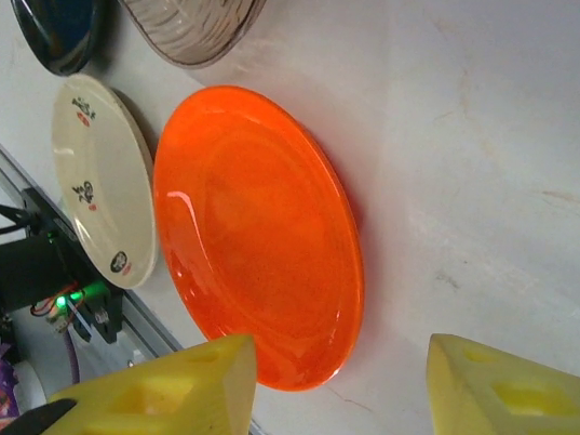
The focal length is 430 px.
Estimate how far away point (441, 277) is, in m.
0.16
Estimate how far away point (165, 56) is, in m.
0.20
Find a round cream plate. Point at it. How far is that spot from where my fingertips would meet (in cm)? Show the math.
Where the fingertips would meet: at (342, 355), depth ≈ 9.4 cm
Round cream plate: at (104, 165), depth ≈ 32.2 cm
Forward = object depth − fingertip depth = 32.2 − 9.4 = 22.8 cm
Right of the fingertips ≈ -17.8 cm
Down from the fingertips ≈ -6.3 cm
Straight-line distance = √(forward² + right² + down²) = √(22.8² + (-17.8)² + (-6.3)²) = 29.6 cm
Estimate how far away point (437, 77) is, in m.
0.14
